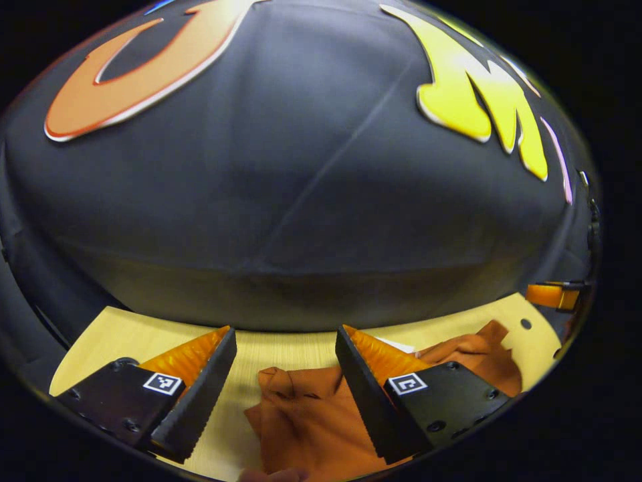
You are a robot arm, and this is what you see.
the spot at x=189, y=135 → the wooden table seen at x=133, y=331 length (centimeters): 33.0
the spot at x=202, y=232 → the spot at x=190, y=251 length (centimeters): 3.2
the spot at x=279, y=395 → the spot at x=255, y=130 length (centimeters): 30.4
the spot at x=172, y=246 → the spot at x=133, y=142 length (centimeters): 13.6
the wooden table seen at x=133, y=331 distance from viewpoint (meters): 0.208
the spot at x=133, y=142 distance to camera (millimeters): 125
